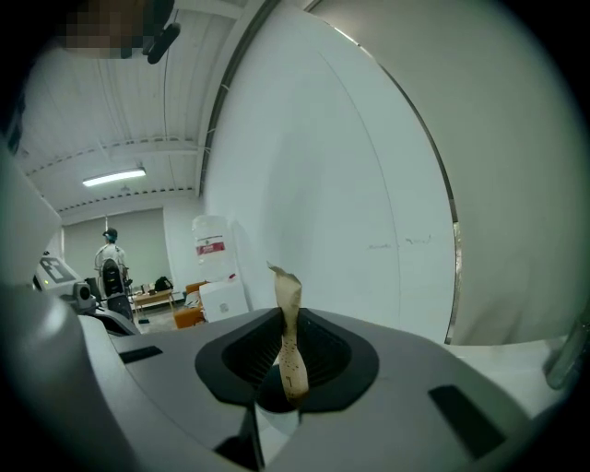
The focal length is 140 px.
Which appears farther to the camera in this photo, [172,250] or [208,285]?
[172,250]

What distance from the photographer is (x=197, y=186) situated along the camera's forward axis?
311.4cm

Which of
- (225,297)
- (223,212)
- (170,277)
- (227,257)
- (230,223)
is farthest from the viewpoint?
(170,277)

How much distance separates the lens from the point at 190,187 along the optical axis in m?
3.413

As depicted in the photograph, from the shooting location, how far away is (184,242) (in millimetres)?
3261

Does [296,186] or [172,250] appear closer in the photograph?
[296,186]

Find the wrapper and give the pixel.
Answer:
(289, 340)

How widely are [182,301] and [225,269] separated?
3.392m

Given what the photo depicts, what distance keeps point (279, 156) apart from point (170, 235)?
425.2 centimetres

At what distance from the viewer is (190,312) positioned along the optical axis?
45.12 inches

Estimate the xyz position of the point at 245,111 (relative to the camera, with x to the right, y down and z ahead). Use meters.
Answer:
(-0.295, -0.770, 0.655)

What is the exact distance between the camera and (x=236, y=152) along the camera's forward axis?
2.702ft

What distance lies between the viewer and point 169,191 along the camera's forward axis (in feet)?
10.353

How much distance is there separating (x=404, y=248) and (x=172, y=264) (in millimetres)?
4484

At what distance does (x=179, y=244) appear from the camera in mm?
3179

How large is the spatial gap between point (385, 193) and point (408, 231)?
79 mm

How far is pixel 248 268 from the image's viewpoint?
33.83 inches

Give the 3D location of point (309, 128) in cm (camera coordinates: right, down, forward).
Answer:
(4.2, -29.9, 32.7)
